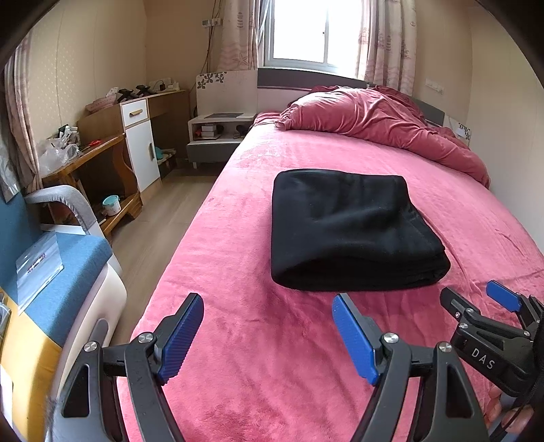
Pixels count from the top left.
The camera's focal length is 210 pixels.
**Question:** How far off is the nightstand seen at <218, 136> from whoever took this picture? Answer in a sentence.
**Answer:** The distance from the camera to the nightstand seen at <218, 136> is 157.2cm.

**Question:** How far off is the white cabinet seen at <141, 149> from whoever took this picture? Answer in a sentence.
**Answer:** The distance from the camera to the white cabinet seen at <141, 149> is 113.4cm.

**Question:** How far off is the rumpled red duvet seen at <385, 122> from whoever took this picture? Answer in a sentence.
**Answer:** The distance from the camera to the rumpled red duvet seen at <385, 122> is 89.5cm.

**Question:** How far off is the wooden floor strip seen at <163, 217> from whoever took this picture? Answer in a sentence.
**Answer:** The distance from the camera to the wooden floor strip seen at <163, 217> is 115.4cm.

